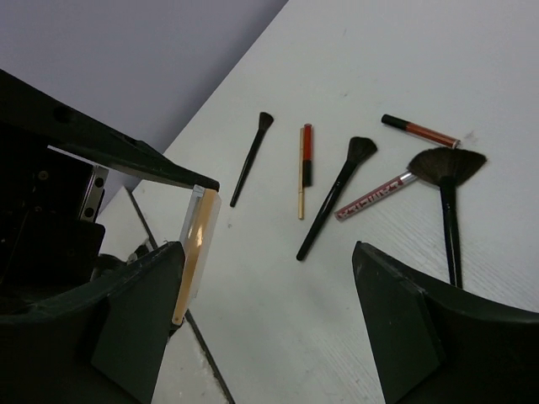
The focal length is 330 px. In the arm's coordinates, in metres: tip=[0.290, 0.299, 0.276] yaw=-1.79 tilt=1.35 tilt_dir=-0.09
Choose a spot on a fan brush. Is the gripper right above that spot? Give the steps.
Fan brush: pixel (446, 167)
Spot straight below the gripper: (401, 314)
Gap right in the image ≈ 0.079 m
Gap up in the image ≈ 0.151 m
Image right, in the arm's axes = (cos(yaw), sin(yaw)) = (cos(-1.79), sin(-1.79)) = (-0.217, -0.976)
Image up, in the arm's axes = (-sin(yaw), cos(yaw)) = (0.976, -0.217)
Move = gap right * image right + gap up * image up = 0.079 * (-0.217, -0.976) + 0.151 * (0.976, -0.217) = (0.130, -0.110) m
Target = tip + move = (0.290, 0.299) + (0.130, -0.110) = (0.420, 0.189) m
Length of the move = sqrt(0.130^2 + (-0.110)^2) = 0.170 m
Lined up (within 0.02 m)? 0.170 >= 0.02, so no
